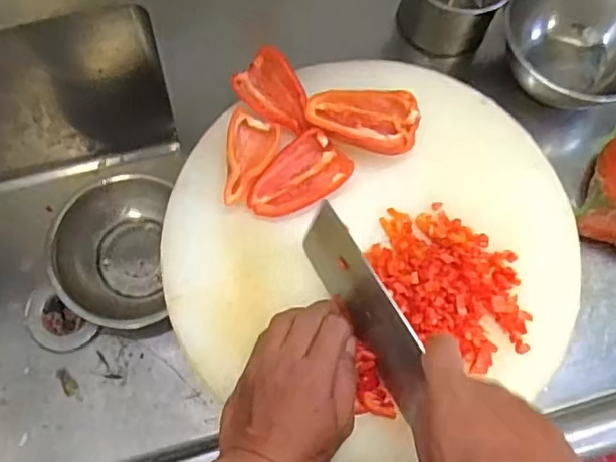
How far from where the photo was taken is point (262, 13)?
0.738m

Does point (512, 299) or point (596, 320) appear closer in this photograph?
point (512, 299)

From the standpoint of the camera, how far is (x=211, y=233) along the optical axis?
51.5cm

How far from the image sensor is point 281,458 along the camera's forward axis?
40.3cm

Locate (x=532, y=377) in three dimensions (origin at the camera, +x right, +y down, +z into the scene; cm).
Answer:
(18.1, 11.8, 47.7)

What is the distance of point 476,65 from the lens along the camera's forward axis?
706mm

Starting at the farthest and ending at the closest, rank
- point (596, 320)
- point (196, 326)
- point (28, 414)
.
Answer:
1. point (28, 414)
2. point (596, 320)
3. point (196, 326)

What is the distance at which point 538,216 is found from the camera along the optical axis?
0.519m

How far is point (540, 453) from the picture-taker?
0.329 metres

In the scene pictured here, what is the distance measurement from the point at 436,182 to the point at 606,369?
24.4 cm

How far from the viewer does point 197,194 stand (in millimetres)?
526

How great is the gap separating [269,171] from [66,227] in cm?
46.6

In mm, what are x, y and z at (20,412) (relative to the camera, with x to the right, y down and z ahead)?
(-411, 259, 842)

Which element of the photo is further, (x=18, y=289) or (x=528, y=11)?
(x=18, y=289)

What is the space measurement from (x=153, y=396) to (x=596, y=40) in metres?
0.742

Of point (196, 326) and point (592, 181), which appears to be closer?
point (196, 326)

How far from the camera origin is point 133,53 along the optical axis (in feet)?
2.481

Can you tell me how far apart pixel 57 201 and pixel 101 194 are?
10.9 cm

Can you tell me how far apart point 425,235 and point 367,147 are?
9.4cm

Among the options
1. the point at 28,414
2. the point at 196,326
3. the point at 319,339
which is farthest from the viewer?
the point at 28,414

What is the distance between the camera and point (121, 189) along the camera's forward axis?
0.903 m

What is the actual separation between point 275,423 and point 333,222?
0.155 m

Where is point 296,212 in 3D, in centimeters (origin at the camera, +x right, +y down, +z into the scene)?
(-1.0, -1.6, 52.3)
